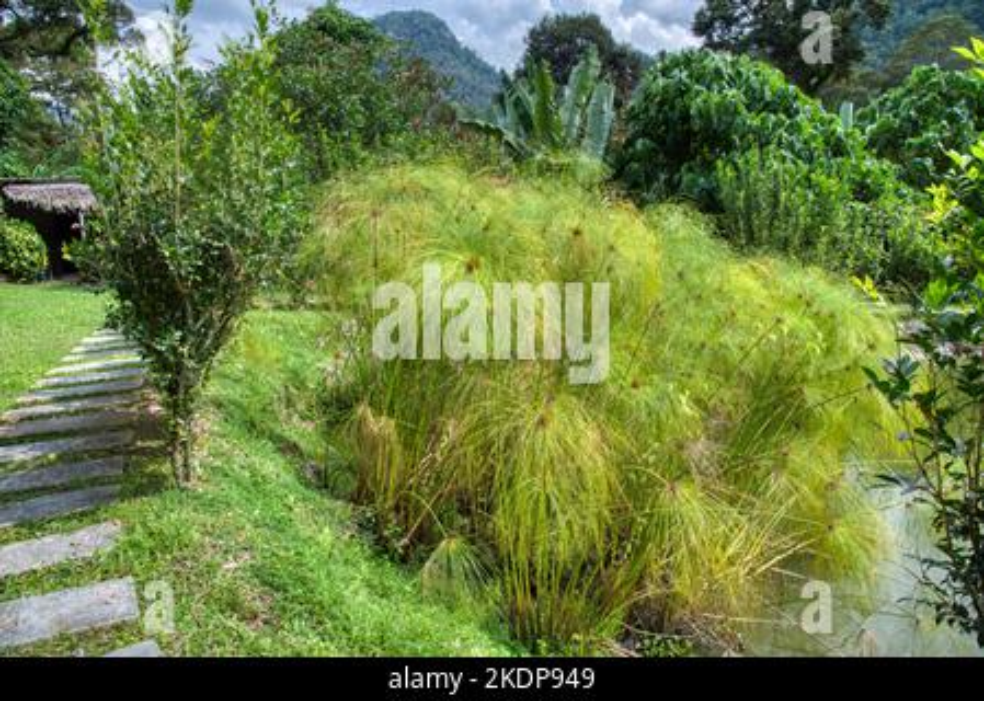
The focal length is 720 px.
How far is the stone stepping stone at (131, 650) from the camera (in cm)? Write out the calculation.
Opposite edges: (103, 655), (163, 655)
Physical span ≈ 20.4 cm
Span in pixels = 163 - 103 = 60 px
Distance = focal length × physical span / span in pixels = 720 × 20.4 / 60 = 244.8 cm
